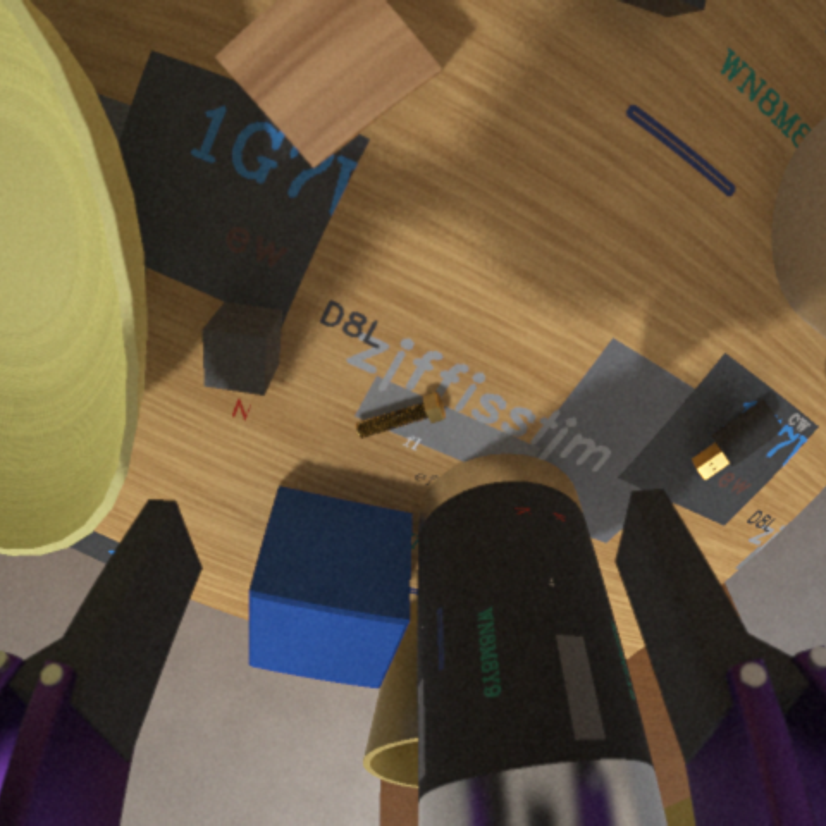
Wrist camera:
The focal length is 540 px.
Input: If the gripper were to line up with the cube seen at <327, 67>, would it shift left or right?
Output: left
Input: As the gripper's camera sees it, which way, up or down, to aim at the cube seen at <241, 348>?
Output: up
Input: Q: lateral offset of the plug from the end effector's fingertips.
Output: right by 4.8 inches
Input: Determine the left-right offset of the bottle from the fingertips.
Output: right by 1.2 inches
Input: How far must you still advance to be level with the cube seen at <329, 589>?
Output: about 0.9 inches
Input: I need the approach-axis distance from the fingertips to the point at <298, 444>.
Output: about 2.6 inches
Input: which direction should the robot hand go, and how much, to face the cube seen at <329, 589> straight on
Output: left by 1.1 inches / down by 1.8 inches
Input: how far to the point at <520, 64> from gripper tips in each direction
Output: right by 1.3 inches / up by 4.3 inches / forward by 2.2 inches
